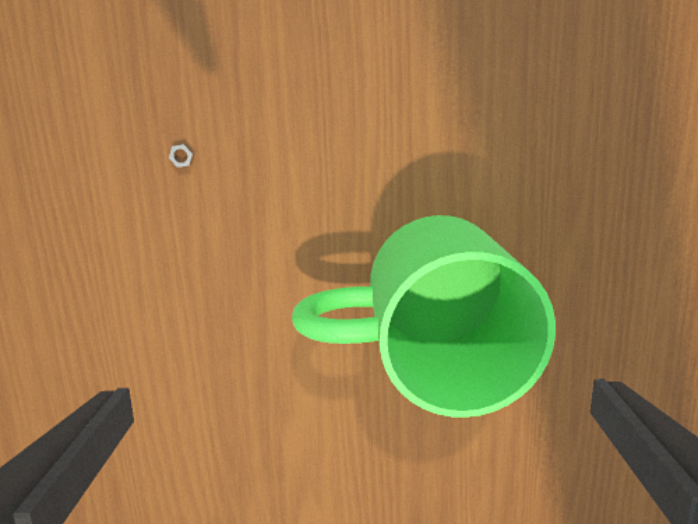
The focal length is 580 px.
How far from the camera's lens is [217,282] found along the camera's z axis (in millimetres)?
298

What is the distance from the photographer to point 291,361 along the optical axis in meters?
0.309

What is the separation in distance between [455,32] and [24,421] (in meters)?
0.296

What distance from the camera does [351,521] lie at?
336mm

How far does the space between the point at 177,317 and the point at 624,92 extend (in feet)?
0.809

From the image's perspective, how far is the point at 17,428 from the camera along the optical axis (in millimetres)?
317

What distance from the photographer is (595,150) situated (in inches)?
11.14

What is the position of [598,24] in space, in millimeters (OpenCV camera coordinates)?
(115, -109, 269)

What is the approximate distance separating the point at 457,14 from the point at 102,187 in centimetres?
18.4

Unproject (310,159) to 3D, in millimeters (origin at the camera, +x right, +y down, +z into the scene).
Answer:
(-18, -49, 283)

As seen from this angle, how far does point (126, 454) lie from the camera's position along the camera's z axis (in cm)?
32.2

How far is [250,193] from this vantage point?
0.286 meters

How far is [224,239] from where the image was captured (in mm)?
292

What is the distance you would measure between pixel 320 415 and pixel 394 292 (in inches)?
4.92

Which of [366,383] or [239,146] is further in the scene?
[366,383]
